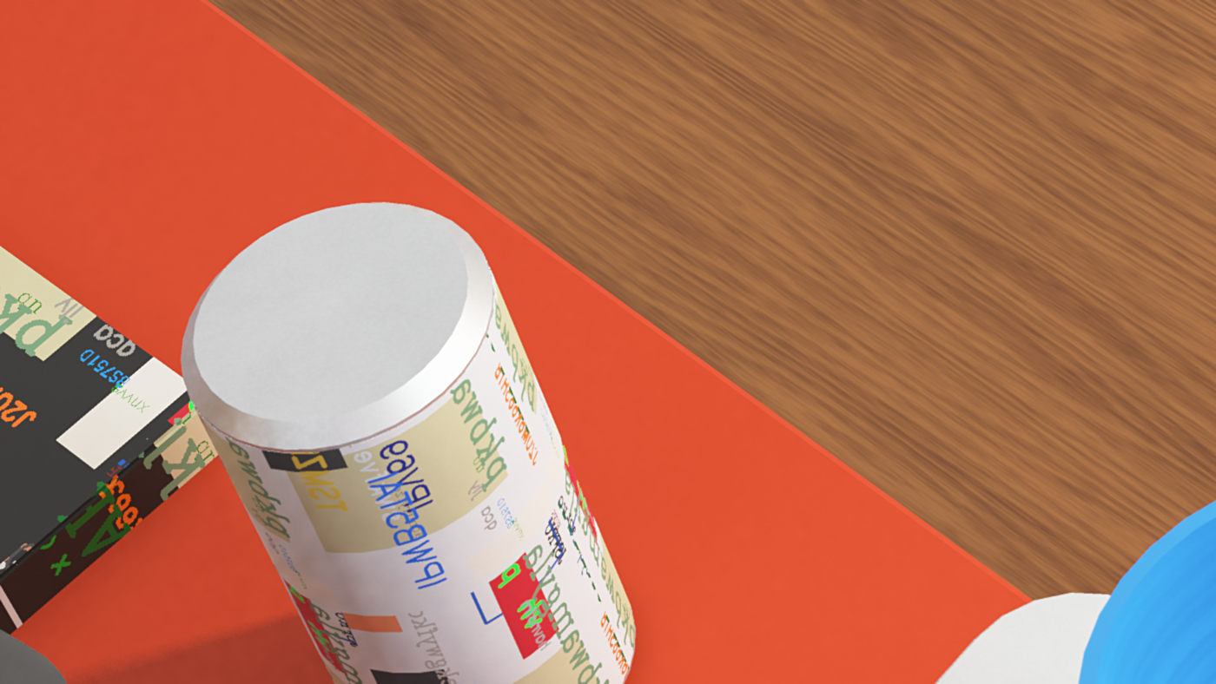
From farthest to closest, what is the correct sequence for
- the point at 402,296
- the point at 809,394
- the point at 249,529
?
the point at 809,394 → the point at 249,529 → the point at 402,296

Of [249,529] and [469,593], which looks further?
[249,529]

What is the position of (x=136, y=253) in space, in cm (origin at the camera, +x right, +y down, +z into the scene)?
(-11.7, -2.2, 109.2)

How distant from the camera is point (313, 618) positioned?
3.027ft

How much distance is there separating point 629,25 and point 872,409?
277 mm

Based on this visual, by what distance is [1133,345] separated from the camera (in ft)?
5.93

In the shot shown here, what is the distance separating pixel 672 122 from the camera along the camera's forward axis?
1963 mm

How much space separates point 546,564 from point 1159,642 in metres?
0.21

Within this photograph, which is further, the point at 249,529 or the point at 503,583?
the point at 249,529

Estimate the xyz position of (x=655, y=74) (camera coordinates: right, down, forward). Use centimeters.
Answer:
(2.1, -12.1, 198.6)

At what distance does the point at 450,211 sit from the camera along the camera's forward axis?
1.07 metres

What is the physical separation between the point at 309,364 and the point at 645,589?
13.1cm

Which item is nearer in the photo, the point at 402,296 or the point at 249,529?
the point at 402,296

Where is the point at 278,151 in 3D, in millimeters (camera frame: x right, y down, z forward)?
(-83, -48, 1103)

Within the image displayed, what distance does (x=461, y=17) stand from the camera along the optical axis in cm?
204.5

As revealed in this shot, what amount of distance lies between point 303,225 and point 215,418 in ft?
0.16

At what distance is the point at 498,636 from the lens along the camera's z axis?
3.008 feet

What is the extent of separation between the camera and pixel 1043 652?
2.716 feet

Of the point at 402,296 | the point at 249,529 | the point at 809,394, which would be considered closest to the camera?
the point at 402,296

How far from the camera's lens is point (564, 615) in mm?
927

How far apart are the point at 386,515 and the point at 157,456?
0.15m

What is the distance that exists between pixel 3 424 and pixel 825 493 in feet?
0.66

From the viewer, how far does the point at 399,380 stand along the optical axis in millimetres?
868
